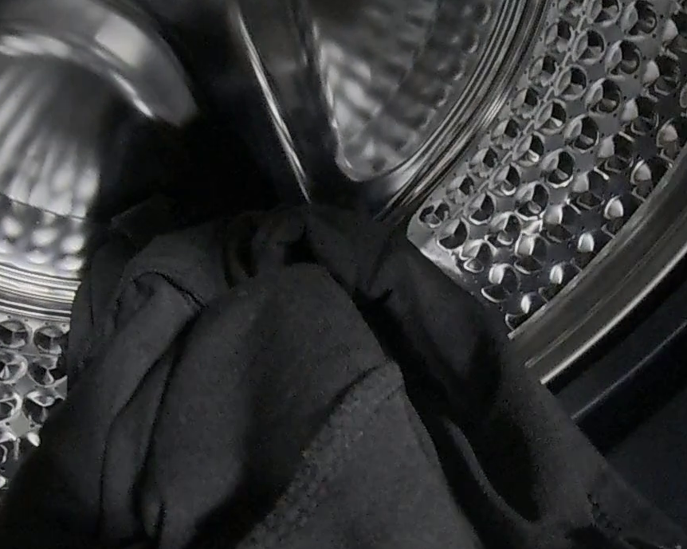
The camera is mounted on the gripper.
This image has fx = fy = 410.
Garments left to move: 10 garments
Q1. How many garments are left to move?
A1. 10 garments

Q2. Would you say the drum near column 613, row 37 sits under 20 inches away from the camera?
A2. yes

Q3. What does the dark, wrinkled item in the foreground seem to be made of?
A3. Dark fabric

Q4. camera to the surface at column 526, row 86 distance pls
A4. 10.9 inches

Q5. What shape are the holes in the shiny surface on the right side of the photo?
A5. The holes are roughly round.

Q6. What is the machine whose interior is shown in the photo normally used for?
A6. It is normally used for doing laundry.

